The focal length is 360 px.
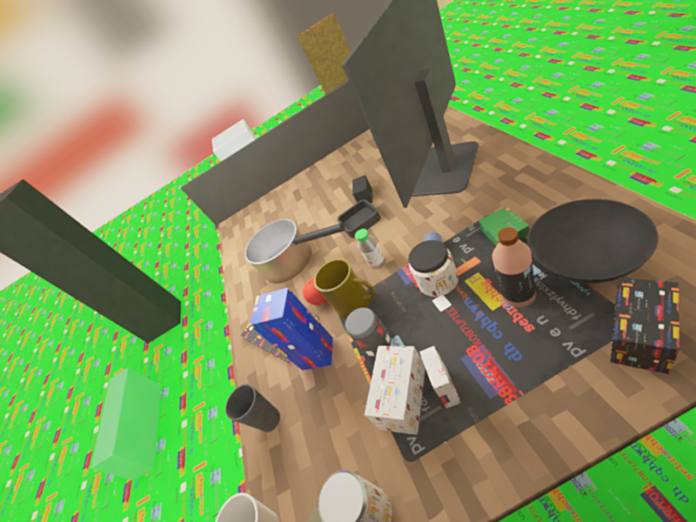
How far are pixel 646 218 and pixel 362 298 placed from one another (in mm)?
546

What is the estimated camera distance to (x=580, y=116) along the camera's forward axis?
221.2 cm

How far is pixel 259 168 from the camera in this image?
1.37 metres

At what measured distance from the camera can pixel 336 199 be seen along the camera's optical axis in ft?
3.92

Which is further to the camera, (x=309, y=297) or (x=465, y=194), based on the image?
(x=465, y=194)

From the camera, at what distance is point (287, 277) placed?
3.337 ft

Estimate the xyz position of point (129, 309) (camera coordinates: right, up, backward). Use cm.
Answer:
(-144.7, -31.9, -238.7)

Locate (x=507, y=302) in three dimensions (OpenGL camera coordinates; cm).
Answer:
(30.6, -7.9, -69.1)

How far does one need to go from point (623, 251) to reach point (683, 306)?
0.13 m

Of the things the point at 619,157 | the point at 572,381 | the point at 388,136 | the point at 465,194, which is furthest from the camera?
the point at 619,157

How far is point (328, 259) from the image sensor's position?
1012 millimetres

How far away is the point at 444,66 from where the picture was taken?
1021 millimetres

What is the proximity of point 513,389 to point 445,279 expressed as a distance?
0.23 meters

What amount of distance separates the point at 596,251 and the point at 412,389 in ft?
1.43

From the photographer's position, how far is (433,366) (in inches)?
23.10

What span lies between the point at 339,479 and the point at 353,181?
0.82m

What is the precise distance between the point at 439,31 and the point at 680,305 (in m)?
0.86

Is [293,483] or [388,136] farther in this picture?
[388,136]

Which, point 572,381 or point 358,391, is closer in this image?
point 572,381

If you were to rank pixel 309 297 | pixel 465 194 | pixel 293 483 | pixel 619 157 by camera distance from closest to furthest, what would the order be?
pixel 293 483 < pixel 309 297 < pixel 465 194 < pixel 619 157

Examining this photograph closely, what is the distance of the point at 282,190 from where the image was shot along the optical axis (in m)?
1.40

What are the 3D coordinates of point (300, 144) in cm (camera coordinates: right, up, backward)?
(-17.9, 44.0, -136.6)

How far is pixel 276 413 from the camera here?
2.423 feet
